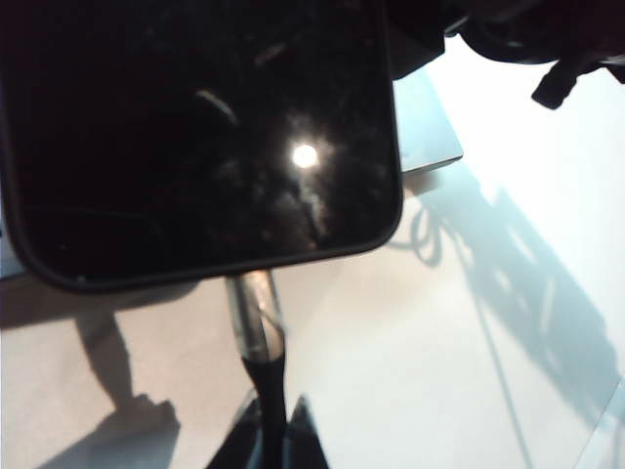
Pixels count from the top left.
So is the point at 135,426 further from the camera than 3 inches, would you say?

yes

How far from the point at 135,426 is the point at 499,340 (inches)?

8.1 inches

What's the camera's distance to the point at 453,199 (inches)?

11.3 inches

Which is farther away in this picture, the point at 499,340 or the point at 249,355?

the point at 499,340

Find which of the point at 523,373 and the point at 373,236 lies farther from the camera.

the point at 523,373

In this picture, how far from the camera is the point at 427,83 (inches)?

10.7 inches

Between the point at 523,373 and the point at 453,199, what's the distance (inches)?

4.5 inches

